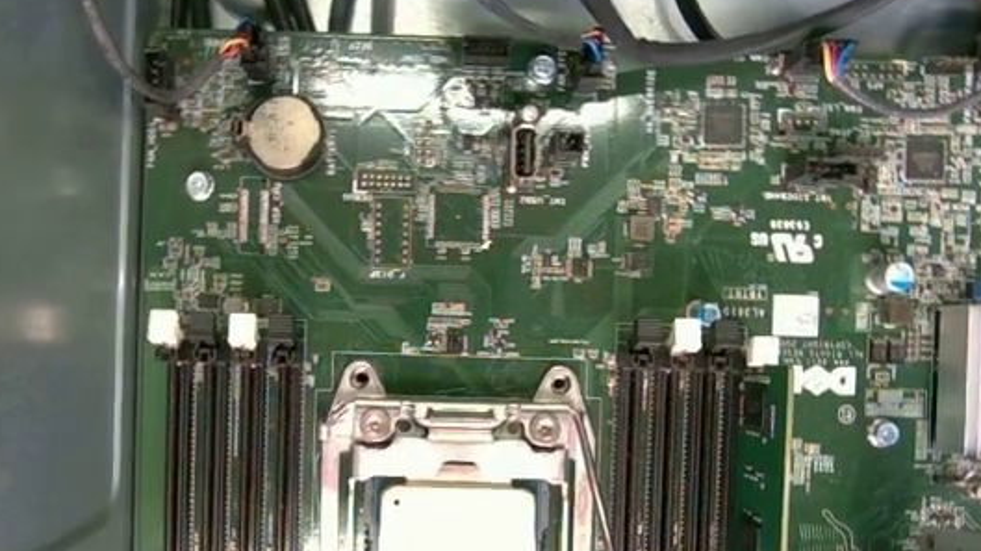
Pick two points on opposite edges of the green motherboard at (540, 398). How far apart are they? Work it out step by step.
Physical span: about 22.8 cm
Edge pixels: (139, 372), (935, 424)
Span in the image = sqrt((935 - 139)^2 + (424 - 372)^2) = 798 px
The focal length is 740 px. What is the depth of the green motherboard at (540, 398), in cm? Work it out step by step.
Distance = focal length * physical span / span in the image = 740 * 22.8 / 798 = 21.1 cm
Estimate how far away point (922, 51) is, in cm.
22.1
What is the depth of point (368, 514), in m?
0.205
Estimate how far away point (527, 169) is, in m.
0.195
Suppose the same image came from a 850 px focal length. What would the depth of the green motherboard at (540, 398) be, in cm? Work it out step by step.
Distance = focal length * physical span / span in the image = 850 * 22.8 / 798 = 24.3 cm
